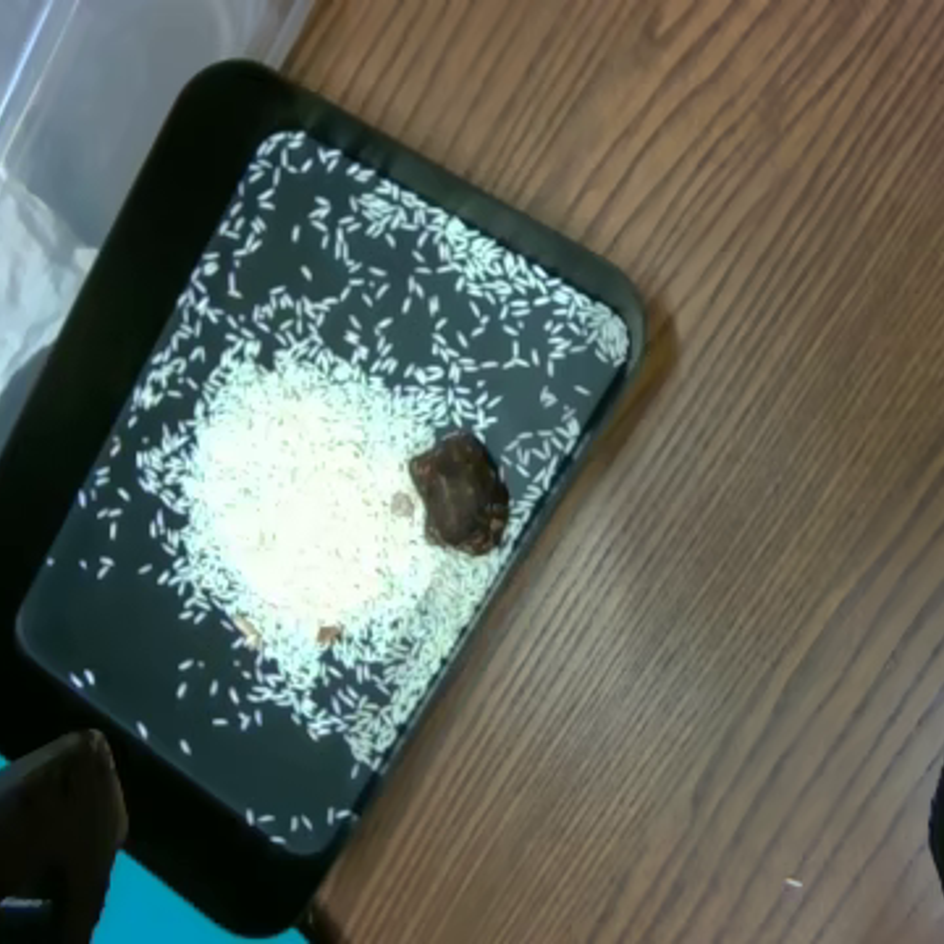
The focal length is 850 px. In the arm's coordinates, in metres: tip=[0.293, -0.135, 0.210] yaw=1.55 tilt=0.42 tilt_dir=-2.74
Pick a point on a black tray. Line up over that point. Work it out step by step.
Black tray: at (61, 643)
Where the gripper would land: (633, 535)
Offset right in the image ~ -0.239 m
Offset up in the image ~ -0.054 m
Image right, in the arm's axes = (cos(yaw), sin(yaw)) = (cos(1.55), sin(1.55)) = (0.021, 1.000)
Image up, in the arm's axes = (-sin(yaw), cos(yaw)) = (-1.000, 0.021)
Move = offset right * image right + offset up * image up = -0.239 * (0.021, 1.000) + (-0.054) * (-1.000, 0.021) = (0.049, -0.240) m
Goal = tip + move = (0.293, -0.135) + (0.049, -0.240) = (0.342, -0.375) m
Distance to move = sqrt(0.049**2 + (-0.240)**2) = 0.245 m
Lined up to begin with (within 0.02 m)? 0.245 >= 0.02, so no
